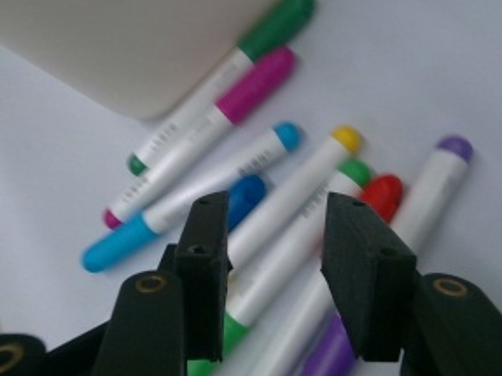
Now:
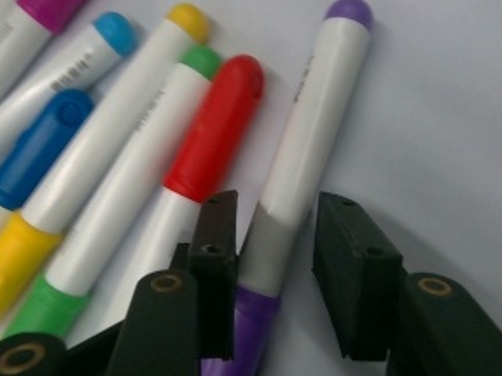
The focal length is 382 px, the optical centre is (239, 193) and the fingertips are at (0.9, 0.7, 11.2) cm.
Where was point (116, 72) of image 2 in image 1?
[282, 164]
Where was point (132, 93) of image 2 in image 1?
[300, 187]
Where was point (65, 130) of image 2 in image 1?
[247, 205]
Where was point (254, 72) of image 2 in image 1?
[396, 187]
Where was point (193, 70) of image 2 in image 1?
[349, 178]
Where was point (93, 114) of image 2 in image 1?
[270, 197]
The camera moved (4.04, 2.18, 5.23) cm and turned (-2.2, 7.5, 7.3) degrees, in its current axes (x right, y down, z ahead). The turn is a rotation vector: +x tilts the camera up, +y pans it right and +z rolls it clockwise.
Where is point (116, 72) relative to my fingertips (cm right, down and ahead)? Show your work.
Same point in image 1: (282, 164)
Lens distortion: small
With the camera's turn undone = (282, 164) rotated by (2.2, -7.5, -7.3) degrees = (227, 147)
Disparity in x = 227 - 116 = 111 px
Pixels from centre = 227 - 239 = -12 px
Depth = (focal length × move right - pixels from centre × move ahead) / disparity = (382 × 4.04 - (-12) × 5.23) / 111 = (1543.28 - (-62.76)) / 111 = 1606.04 / 111 = 14.5 cm
Right of the camera = (x - centre x) × depth / focal length = (116 - 239) × 14.5 / 382 = -4.7 cm
Down from the camera = (y - centre y) × depth / focal length = (72 - 193) × 14.5 / 382 = -4.6 cm
Offset = (right, down, depth) - fingertips = (-4.7, -4.6, 14.5) - (0.9, 0.7, 11.2) = (-5.6, -5.3, 3.3) cm
Is that point where the fingertips would close? no
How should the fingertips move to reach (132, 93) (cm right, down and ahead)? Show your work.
Same point in image 1: (300, 187)
Lens distortion: small
With the camera's turn undone = (300, 187) rotated by (2.2, -7.5, -7.3) degrees = (248, 168)
Disparity in x = 248 - 132 = 116 px
Pixels from centre = 248 - 239 = 9 px
Depth = (focal length × move right - pixels from centre × move ahead) / disparity = (382 × 4.04 - 9 × 5.23) / 116 = (1543.28 - 47.07) / 116 = 1496.21 / 116 = 12.9 cm
Right of the camera = (x - centre x) × depth / focal length = (132 - 239) × 12.9 / 382 = -3.6 cm
Down from the camera = (y - centre y) × depth / focal length = (93 - 193) × 12.9 / 382 = -3.4 cm
Offset = (right, down, depth) - fingertips = (-3.6, -3.4, 12.9) - (0.9, 0.7, 11.2) = (-4.5, -4.1, 1.7) cm
Is that point where the fingertips would close? no
